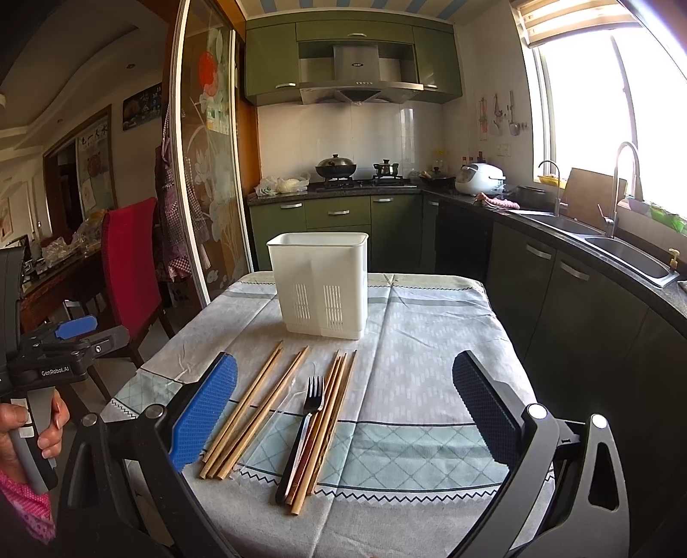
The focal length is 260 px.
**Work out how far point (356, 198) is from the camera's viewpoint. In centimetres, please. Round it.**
The depth is 181 centimetres.

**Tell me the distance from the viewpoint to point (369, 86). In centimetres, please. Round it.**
Estimated at 155 centimetres.

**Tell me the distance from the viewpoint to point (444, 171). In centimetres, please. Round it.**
Around 204 centimetres.

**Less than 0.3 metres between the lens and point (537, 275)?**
no

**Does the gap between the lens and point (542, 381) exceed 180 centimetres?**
no

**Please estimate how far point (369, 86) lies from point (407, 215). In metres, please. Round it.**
About 1.04 metres apart.

